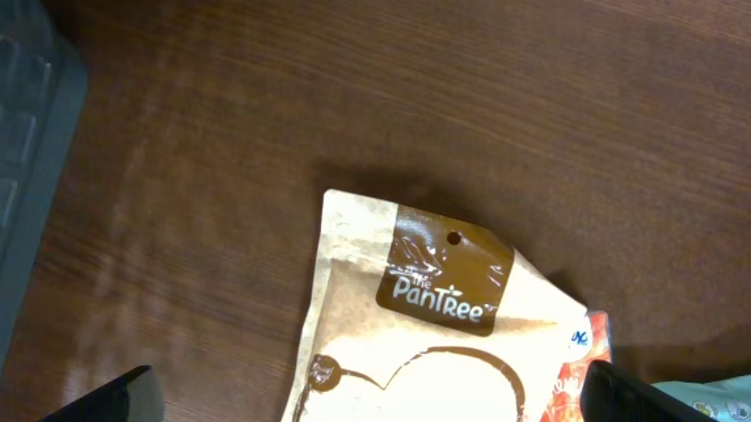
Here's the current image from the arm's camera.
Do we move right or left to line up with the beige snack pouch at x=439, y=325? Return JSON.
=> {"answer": "right"}
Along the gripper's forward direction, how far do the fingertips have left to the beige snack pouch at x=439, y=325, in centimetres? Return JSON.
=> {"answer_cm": 12.7}
